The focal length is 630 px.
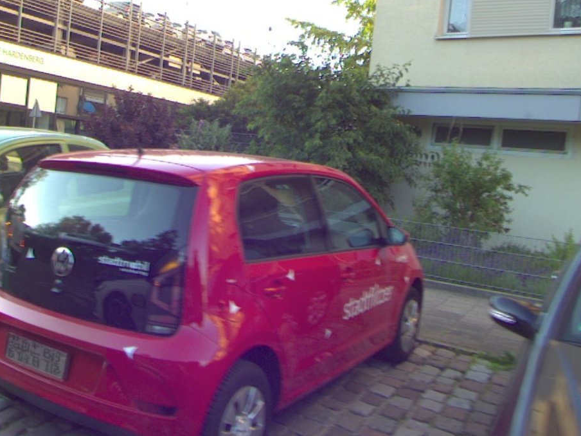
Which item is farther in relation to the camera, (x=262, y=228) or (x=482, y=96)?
(x=482, y=96)

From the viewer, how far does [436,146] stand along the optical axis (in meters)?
12.9

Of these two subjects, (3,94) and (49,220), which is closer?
(49,220)

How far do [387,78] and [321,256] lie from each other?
9041 mm

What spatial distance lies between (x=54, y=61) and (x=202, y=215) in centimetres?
3006

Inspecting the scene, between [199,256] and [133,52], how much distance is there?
4151 centimetres

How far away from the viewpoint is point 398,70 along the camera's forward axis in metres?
13.0

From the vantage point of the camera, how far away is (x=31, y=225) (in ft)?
10.3

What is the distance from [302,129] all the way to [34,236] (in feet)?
31.9

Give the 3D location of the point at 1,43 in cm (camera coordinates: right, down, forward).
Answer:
(-1307, -759, 2684)

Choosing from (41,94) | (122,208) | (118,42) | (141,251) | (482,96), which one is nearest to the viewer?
(122,208)

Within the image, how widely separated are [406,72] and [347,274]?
9.83m

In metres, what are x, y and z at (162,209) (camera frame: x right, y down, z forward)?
(-0.62, -0.04, 3.00)

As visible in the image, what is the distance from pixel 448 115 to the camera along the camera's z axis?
11.9 meters

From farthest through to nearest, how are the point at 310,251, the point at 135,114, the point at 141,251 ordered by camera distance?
the point at 135,114 → the point at 141,251 → the point at 310,251

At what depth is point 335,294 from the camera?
12.0 feet

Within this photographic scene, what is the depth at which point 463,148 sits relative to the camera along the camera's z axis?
12.6m

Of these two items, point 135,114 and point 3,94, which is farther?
point 3,94

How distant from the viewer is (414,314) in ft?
16.6

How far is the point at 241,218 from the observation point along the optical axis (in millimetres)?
2929

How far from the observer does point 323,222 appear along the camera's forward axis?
12.3ft

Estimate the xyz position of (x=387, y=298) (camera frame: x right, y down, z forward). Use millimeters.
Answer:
(640, 522, 4513)

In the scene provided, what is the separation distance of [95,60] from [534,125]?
2580 centimetres
